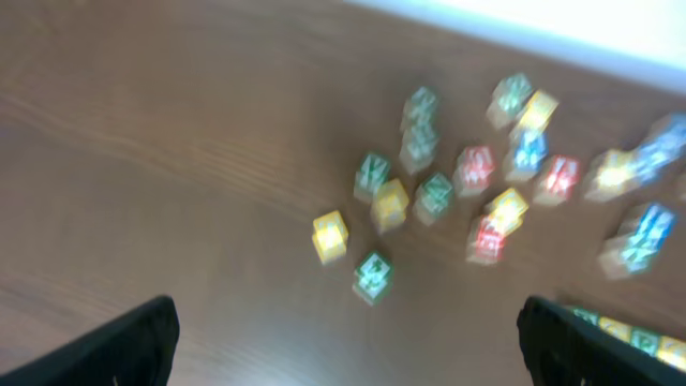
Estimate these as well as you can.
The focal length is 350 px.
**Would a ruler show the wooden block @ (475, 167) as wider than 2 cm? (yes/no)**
yes

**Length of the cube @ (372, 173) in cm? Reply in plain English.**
Roughly 5.6 cm.

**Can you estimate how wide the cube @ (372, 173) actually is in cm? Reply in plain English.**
I'd put it at 3.0 cm.

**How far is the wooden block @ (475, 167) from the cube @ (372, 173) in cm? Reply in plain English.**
About 11.7 cm apart.

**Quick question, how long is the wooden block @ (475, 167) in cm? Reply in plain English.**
Around 6.0 cm, longest side.

